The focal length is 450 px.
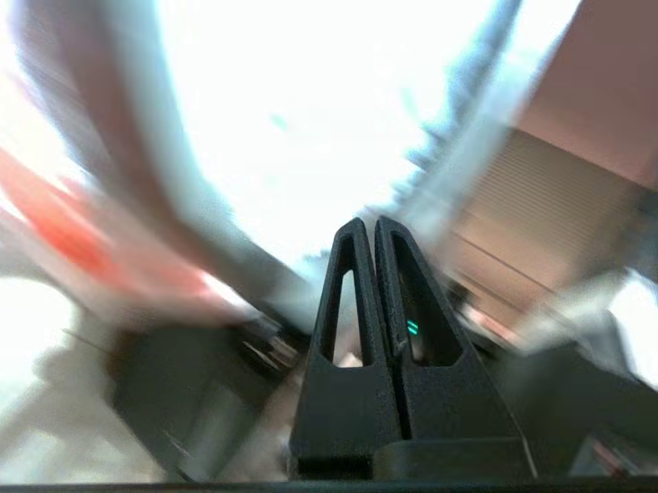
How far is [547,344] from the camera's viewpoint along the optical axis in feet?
1.207

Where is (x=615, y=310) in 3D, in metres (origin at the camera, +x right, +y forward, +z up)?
(0.242, 0.373, -0.054)

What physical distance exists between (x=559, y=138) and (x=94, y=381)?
129.6cm

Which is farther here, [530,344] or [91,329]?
[91,329]

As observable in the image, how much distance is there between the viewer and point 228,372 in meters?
0.364

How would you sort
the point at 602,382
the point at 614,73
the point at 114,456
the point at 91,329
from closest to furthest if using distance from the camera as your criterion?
1. the point at 602,382
2. the point at 91,329
3. the point at 114,456
4. the point at 614,73

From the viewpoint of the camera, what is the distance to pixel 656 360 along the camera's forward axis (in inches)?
16.44

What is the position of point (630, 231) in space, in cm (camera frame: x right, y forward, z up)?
(27.9, 41.0, 1.4)

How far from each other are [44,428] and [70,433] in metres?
0.048

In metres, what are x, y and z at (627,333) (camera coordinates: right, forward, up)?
(0.258, 0.382, -0.076)

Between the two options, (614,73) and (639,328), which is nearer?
(639,328)

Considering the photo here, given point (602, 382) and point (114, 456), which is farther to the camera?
point (114, 456)

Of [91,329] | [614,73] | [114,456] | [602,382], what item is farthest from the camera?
[614,73]

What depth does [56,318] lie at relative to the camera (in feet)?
1.489

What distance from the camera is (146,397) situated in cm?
43.5

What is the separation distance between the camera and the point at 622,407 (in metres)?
0.312

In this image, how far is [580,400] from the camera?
12.90 inches

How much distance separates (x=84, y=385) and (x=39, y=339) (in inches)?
4.46

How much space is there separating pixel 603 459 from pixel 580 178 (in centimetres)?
109.9

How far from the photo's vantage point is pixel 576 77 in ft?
3.704

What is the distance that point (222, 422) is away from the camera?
35.8 cm

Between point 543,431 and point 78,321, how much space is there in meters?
0.460

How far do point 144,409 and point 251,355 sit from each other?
0.157 meters
